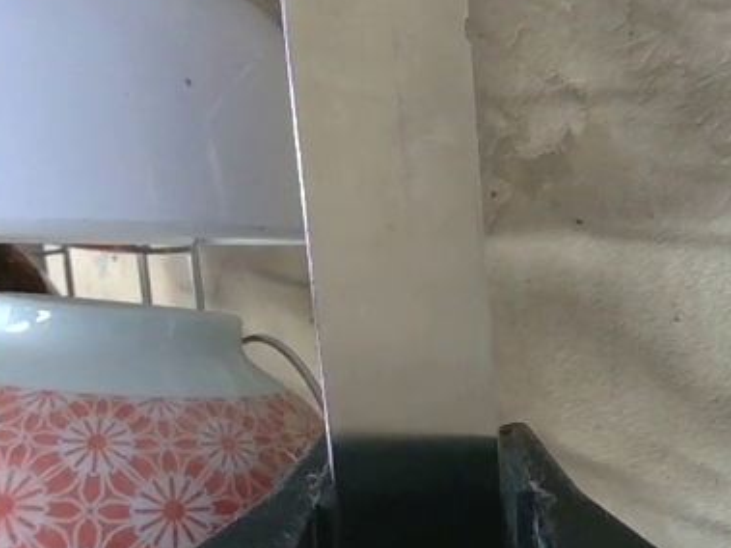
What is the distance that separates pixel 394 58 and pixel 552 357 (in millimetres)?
94

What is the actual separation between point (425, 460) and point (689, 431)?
0.067 meters

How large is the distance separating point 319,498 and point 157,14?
0.078m

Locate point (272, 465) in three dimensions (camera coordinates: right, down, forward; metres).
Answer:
(-0.016, 0.035, 0.151)

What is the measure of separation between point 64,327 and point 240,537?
3.32 inches

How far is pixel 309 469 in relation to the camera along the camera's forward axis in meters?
0.117

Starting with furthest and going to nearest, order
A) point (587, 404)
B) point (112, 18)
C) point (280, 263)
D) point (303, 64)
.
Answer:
point (280, 263), point (587, 404), point (112, 18), point (303, 64)

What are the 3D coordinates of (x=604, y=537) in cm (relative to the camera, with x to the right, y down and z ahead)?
(2.6, 2.9, 8.9)

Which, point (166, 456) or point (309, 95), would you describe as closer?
point (309, 95)

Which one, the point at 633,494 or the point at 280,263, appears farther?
the point at 280,263

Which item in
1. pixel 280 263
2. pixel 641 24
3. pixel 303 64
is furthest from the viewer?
pixel 280 263

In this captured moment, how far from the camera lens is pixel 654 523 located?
161mm

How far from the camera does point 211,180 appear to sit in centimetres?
13.2

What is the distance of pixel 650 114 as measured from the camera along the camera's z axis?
153 millimetres

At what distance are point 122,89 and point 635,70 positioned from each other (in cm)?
9.0

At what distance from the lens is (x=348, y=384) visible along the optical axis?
0.109 meters

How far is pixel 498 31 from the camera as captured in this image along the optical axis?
184 mm

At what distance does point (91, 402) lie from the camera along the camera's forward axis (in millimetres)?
150

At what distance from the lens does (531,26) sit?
176 mm

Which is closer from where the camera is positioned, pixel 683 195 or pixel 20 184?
pixel 20 184

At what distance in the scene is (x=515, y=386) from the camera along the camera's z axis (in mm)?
193

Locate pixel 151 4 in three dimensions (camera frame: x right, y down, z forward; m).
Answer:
(-0.032, -0.040, 0.134)

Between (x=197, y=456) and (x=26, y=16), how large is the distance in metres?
0.073
